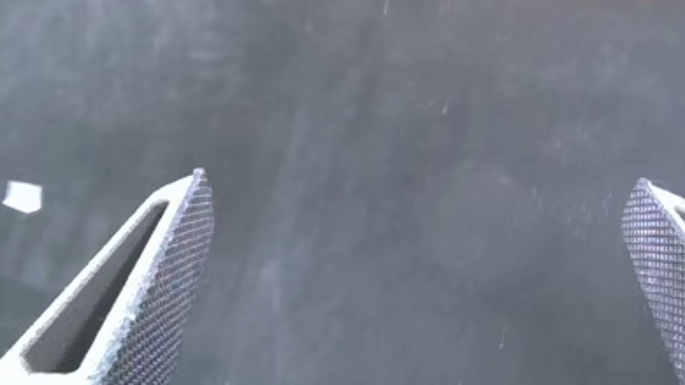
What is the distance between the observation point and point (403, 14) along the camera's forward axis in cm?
39.7

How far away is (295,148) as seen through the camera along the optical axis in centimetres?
34.7

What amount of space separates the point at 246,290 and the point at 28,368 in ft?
0.738

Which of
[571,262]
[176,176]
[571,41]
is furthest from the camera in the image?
[571,41]

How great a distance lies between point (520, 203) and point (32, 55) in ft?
1.048

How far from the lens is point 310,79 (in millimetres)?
371

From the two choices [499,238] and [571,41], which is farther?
[571,41]

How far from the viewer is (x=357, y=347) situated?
0.291 metres

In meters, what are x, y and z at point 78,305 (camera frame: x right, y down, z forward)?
(-0.043, 0.018, 0.094)

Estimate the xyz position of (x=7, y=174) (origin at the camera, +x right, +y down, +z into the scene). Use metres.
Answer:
(-0.192, -0.010, 0.339)

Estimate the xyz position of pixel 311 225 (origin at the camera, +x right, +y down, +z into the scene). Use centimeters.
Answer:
(-1.7, 1.9, 32.2)

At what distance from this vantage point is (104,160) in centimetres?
34.3

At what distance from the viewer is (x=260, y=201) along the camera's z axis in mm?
330

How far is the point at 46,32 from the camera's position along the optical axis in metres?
0.387

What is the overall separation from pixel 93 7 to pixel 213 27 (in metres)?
0.082

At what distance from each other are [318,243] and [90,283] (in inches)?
8.77

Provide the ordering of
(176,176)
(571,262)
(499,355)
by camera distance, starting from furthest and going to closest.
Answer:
(176,176) → (571,262) → (499,355)

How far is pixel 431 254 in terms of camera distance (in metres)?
0.314

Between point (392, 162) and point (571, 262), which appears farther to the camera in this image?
point (392, 162)

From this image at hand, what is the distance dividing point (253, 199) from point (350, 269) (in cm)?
7.0

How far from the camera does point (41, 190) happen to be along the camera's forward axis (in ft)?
1.098

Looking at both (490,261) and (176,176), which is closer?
(490,261)

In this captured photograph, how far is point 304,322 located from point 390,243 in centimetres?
6.4
